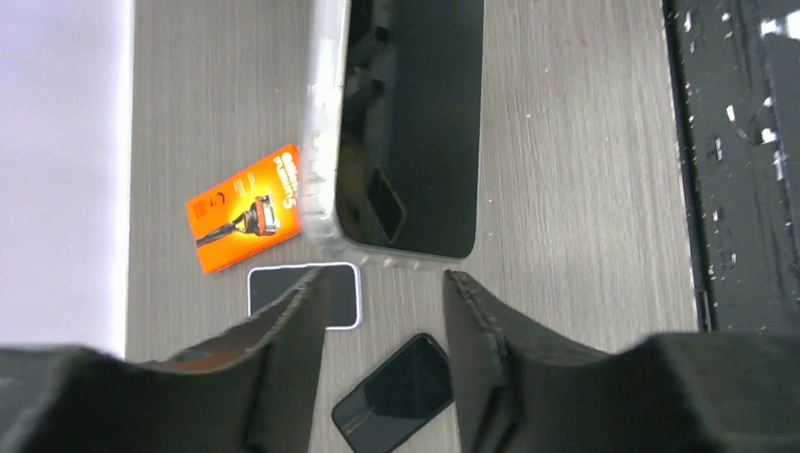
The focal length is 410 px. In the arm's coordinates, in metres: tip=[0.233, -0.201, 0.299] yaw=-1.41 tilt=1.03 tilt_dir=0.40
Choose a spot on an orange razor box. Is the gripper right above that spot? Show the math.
Orange razor box: at (242, 214)
Spot straight below the gripper: (500, 275)
Gap right in the picture ≈ -0.306 m
Gap up in the picture ≈ 0.074 m
Picture right, in the arm's axes = (cos(yaw), sin(yaw)) = (cos(-1.41), sin(-1.41)) = (0.160, -0.987)
Picture up, in the arm's axes = (-sin(yaw), cos(yaw)) = (0.987, 0.160)
Move = gap right × picture right + gap up × picture up = -0.306 × (0.160, -0.987) + 0.074 × (0.987, 0.160) = (0.024, 0.314) m
Target = tip + move = (0.233, -0.201) + (0.024, 0.314) = (0.257, 0.113) m
Length of the move = √(0.024² + 0.314²) = 0.315 m
Lined up (within 0.02 m)? 0.315 ≥ 0.02, so no
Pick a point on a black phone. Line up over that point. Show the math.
Black phone: at (401, 396)
Spot straight below the gripper: (500, 275)
Gap right in the picture ≈ -0.105 m
Gap up in the picture ≈ -0.128 m
Picture right, in the arm's axes = (cos(yaw), sin(yaw)) = (cos(-1.41), sin(-1.41)) = (0.160, -0.987)
Picture up, in the arm's axes = (-sin(yaw), cos(yaw)) = (0.987, 0.160)
Move = gap right × picture right + gap up × picture up = -0.105 × (0.160, -0.987) + (-0.128) × (0.987, 0.160) = (-0.143, 0.083) m
Target = tip + move = (0.233, -0.201) + (-0.143, 0.083) = (0.090, -0.118) m
Length of the move = √((-0.143)² + 0.083²) = 0.165 m
Already lined up (within 0.02 m)? 0.165 ≥ 0.02, so no
